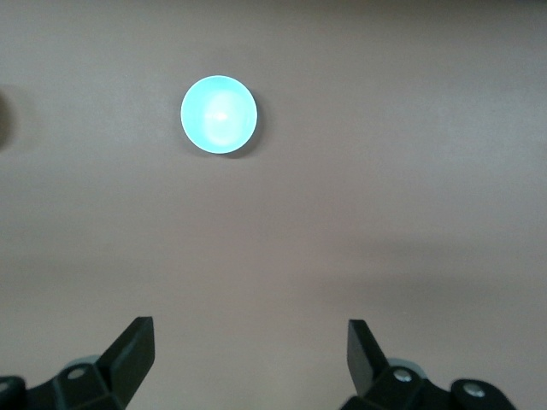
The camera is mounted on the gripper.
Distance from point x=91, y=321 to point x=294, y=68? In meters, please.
0.587
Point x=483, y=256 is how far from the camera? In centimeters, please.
59.2
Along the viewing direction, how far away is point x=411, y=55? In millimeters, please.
547
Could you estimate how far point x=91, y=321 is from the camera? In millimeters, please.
613
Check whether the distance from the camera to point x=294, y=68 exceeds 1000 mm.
No
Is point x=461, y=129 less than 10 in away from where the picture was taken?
No
